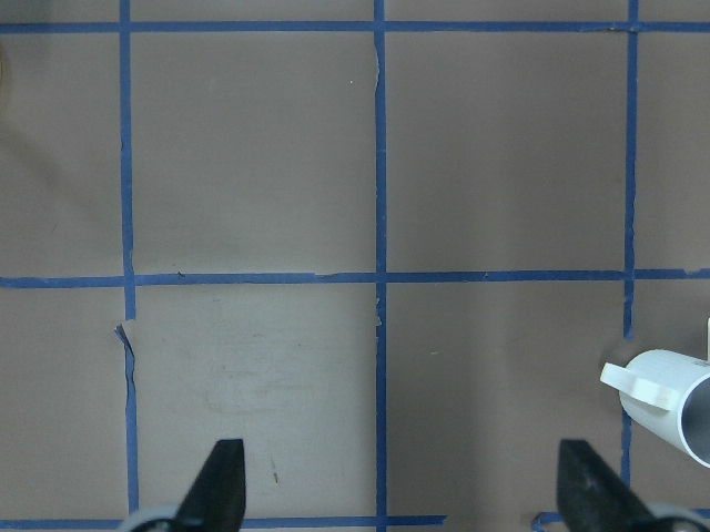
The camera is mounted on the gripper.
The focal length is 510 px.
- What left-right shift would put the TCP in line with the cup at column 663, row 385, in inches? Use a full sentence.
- To be in line with the cup at column 663, row 385, the fingertips should slide 9.5 inches right.
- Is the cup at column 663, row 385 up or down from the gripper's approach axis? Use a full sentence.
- In gripper coordinates, pointing straight at the cup at column 663, row 385 requires the gripper to move down.
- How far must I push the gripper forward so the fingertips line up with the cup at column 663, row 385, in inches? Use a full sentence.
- The forward distance from the fingertips along the approach axis to the cup at column 663, row 385 is 10.1 inches.
